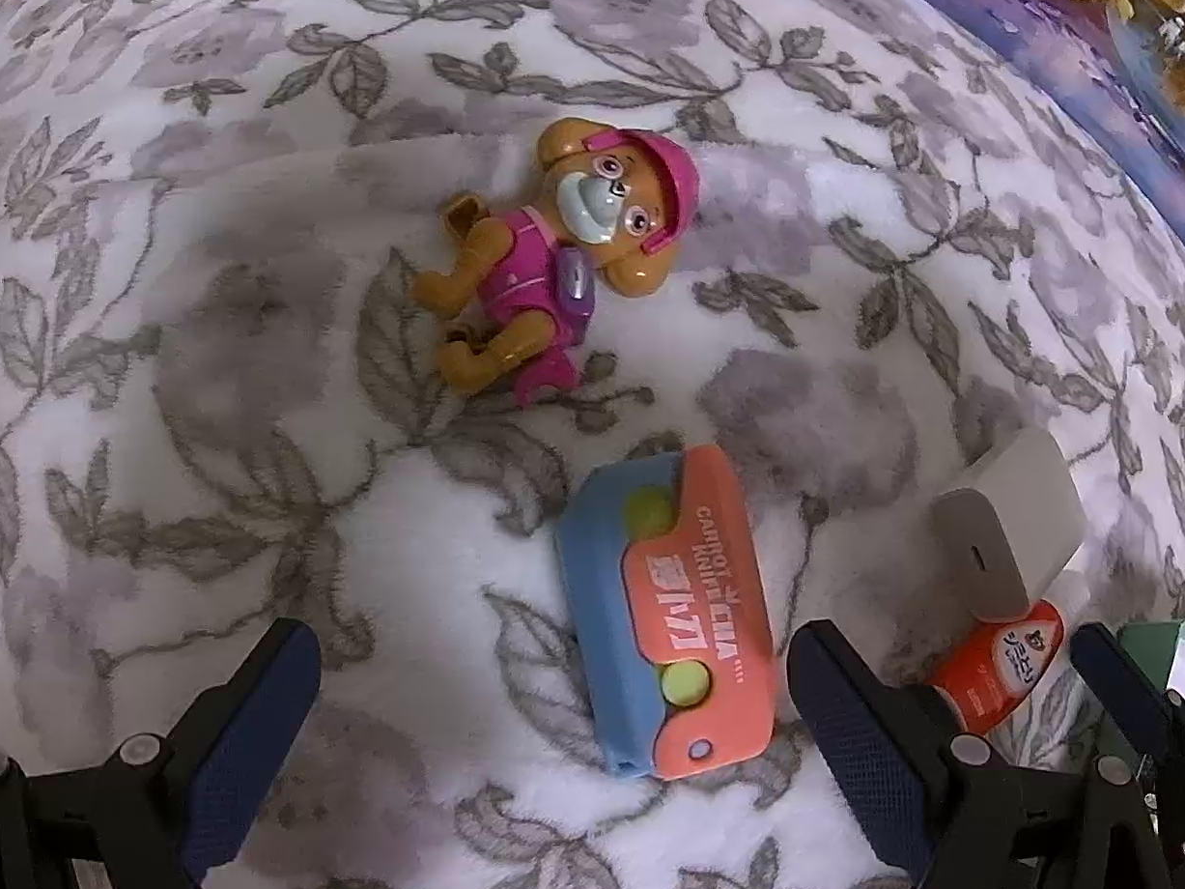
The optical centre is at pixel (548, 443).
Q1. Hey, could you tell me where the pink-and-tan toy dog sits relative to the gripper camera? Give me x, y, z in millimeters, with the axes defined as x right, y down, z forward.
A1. (14, -57, 123)

